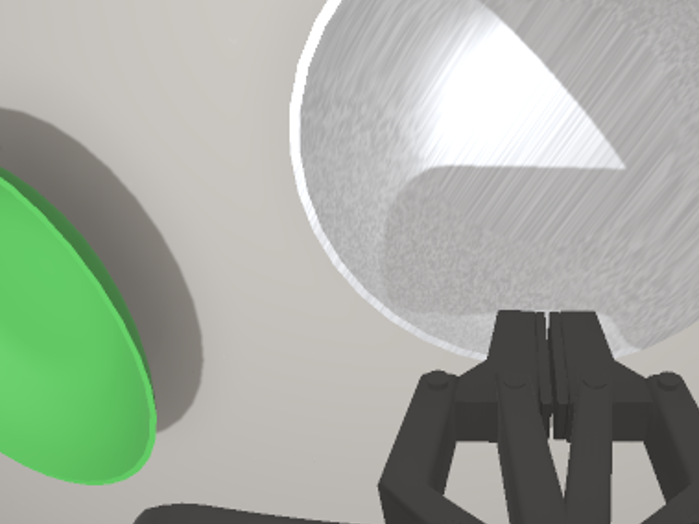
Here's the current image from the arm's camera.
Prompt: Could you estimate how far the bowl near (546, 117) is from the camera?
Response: 17.6 centimeters

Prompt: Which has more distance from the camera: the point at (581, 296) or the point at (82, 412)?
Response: the point at (82, 412)

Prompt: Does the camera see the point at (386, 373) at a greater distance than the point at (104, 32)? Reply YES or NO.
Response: YES

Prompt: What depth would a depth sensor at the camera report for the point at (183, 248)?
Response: 24.0 centimeters

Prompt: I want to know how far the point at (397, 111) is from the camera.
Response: 18.4 centimeters

